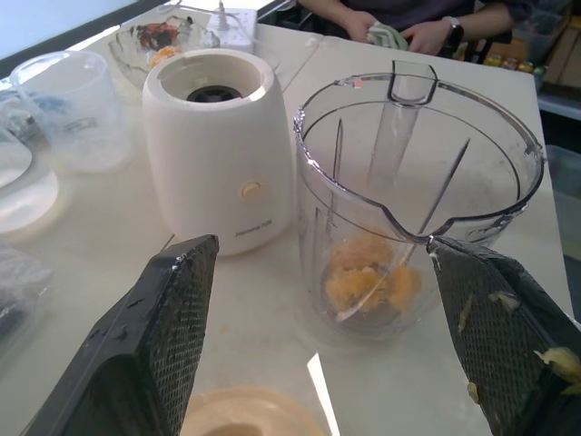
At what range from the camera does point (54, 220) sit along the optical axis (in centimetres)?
37.8

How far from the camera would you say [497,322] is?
2.71 inches

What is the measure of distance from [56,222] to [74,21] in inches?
23.98

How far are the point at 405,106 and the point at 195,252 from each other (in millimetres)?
204

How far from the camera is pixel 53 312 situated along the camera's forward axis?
306mm

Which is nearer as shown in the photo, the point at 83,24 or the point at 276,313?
the point at 276,313

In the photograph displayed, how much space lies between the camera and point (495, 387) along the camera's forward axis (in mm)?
69

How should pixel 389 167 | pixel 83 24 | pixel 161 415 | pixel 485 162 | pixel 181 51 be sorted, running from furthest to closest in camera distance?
1. pixel 83 24
2. pixel 181 51
3. pixel 389 167
4. pixel 485 162
5. pixel 161 415

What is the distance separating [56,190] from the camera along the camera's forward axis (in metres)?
0.393

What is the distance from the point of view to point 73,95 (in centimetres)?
35.6

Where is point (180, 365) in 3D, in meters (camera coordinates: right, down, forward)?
(-0.022, 0.030, 0.072)

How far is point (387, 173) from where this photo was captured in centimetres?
28.1

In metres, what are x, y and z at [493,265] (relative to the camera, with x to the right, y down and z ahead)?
(0.042, 0.010, 0.072)

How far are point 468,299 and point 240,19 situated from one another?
738mm

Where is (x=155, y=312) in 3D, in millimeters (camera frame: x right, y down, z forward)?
(-23, 17, 63)

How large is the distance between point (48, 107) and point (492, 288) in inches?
16.62

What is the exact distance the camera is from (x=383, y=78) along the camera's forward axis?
23.5 cm

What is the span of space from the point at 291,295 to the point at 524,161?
208 millimetres

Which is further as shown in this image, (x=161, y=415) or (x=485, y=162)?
(x=485, y=162)

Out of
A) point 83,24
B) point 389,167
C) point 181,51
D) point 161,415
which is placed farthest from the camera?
point 83,24

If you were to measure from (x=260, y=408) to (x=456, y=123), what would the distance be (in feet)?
0.774

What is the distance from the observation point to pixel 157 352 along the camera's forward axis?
0.202ft

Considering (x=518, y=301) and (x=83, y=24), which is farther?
(x=83, y=24)
